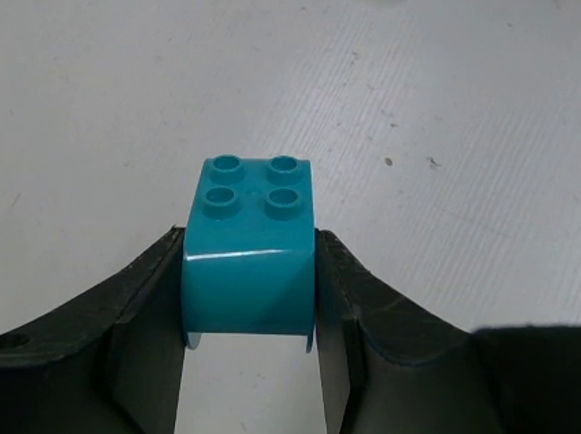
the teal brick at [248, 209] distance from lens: 14 centimeters.
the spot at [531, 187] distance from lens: 33 centimeters.
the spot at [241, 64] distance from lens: 36 centimeters.
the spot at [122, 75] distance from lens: 37 centimeters.
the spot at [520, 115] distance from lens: 34 centimeters.
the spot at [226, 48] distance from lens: 37 centimeters.
